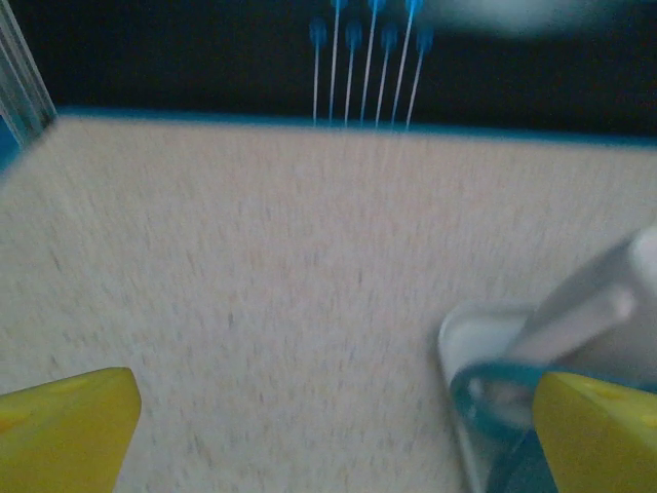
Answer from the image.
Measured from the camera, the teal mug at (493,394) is 192 millimetres away.
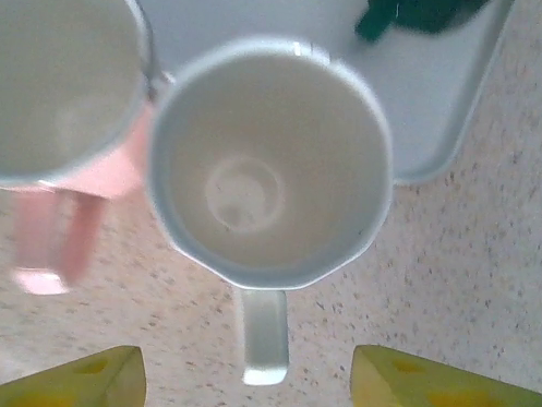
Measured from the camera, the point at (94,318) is 231 millimetres away.
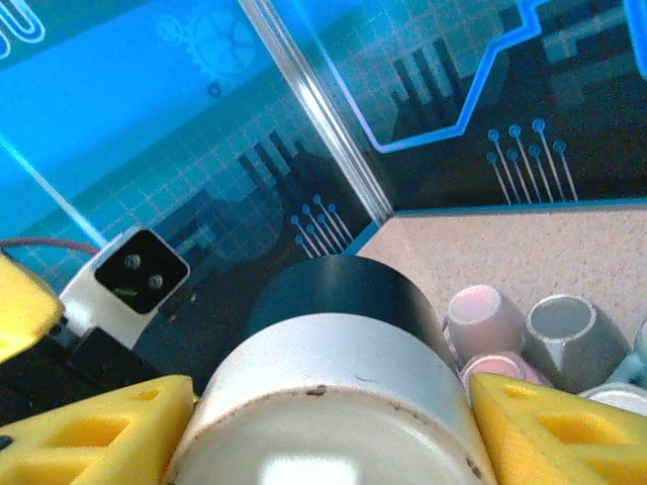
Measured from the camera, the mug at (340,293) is 103 millimetres away.
